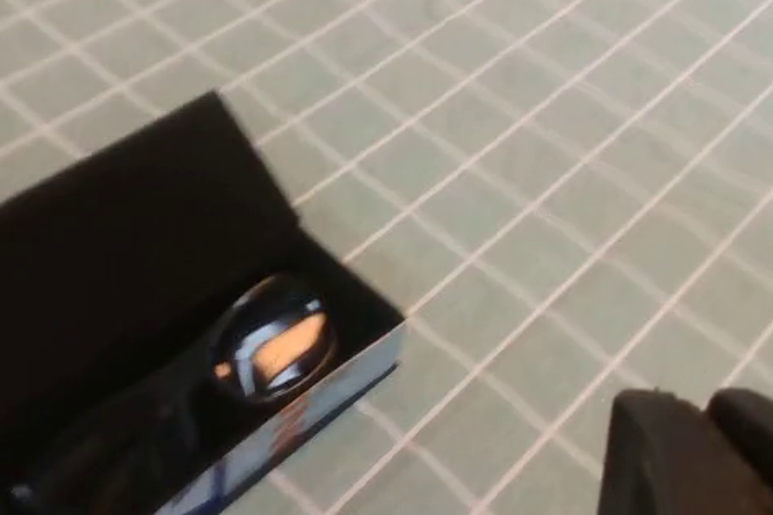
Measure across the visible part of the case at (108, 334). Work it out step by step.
True span ≈ 13.5 cm
Edges: (2, 202), (239, 496)
Span in pixels = √((239 - 2)² + (496 - 202)²) = 378 px
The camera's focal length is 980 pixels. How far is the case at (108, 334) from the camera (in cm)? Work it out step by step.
Distance from the camera = focal length × true span / span in pixels = 980 × 13.5 / 378 = 35.0 cm
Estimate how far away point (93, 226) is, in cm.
35.5
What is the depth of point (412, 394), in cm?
39.6
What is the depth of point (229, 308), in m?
0.352
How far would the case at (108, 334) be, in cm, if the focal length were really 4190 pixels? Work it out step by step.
Distance from the camera = focal length × true span / span in pixels = 4190 × 13.5 / 378 = 149.6 cm
